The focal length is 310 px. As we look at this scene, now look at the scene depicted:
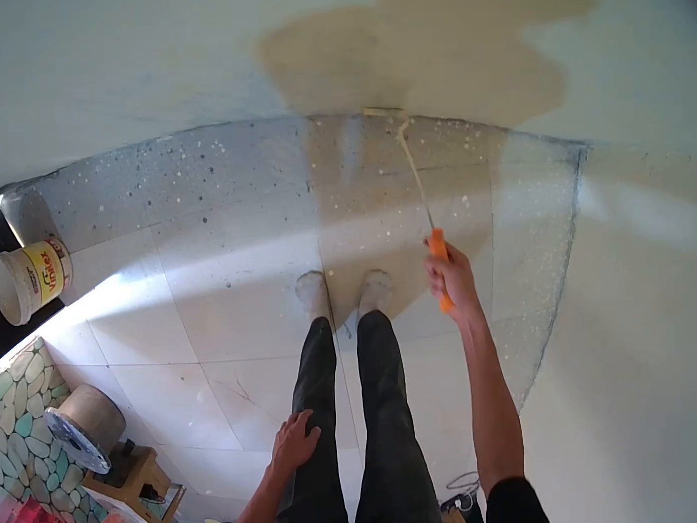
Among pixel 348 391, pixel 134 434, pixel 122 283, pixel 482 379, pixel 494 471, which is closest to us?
pixel 494 471

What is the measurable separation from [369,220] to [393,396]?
21.40 inches

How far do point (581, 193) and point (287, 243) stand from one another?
113.4 cm

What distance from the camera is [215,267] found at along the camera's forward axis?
40.03 inches

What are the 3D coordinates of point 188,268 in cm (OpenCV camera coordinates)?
(-57.9, 1.9, 101.3)

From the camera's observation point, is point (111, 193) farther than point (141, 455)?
No

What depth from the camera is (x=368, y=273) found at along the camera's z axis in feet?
3.36

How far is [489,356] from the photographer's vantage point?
0.41 m

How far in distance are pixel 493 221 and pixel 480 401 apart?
0.76 meters

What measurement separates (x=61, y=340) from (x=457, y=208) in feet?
6.63

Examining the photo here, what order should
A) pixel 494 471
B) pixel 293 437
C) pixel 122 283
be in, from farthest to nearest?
pixel 122 283, pixel 293 437, pixel 494 471

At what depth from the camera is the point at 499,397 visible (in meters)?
0.38

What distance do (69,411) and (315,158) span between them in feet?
5.50

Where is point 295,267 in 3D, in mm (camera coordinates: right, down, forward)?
(-175, 20, 1010)

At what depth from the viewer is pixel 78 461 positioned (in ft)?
3.15

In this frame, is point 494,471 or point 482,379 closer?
point 494,471

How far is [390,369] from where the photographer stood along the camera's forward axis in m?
0.72

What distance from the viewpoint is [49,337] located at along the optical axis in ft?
3.51

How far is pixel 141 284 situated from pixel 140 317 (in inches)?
6.53

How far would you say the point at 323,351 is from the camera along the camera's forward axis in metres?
0.87

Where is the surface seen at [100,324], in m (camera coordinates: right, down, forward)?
(-1.172, 0.284, 1.087)

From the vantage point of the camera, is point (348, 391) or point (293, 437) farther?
point (348, 391)

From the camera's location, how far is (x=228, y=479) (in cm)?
140.8
